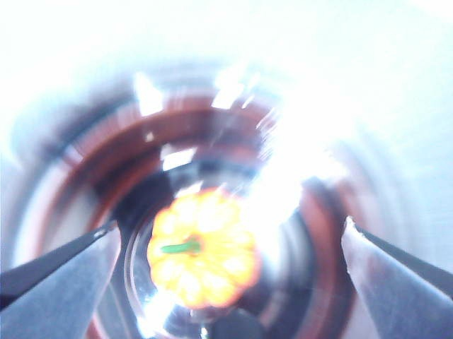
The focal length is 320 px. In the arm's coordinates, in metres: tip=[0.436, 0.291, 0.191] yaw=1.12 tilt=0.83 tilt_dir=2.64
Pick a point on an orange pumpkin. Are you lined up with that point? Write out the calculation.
Orange pumpkin: pixel (201, 247)
Spot straight below the gripper: (223, 262)
Offset right in the image ≈ -0.014 m
Offset up in the image ≈ 0.008 m
Image right, in the arm's axes = (cos(yaw), sin(yaw)) = (cos(1.12), sin(1.12)) = (0.436, 0.900)
Image up, in the arm's axes = (-sin(yaw), cos(yaw)) = (-0.900, 0.436)
Move = offset right × image right + offset up × image up = -0.014 × (0.436, 0.900) + 0.008 × (-0.900, 0.436) = (-0.013, -0.009) m
New position = tip + move = (0.436, 0.291) + (-0.013, -0.009) = (0.423, 0.282) m
Length of the move = √((-0.013)² + (-0.009)²) = 0.016 m
Lined up (within 0.02 m)? 0.016 < 0.02, so yes
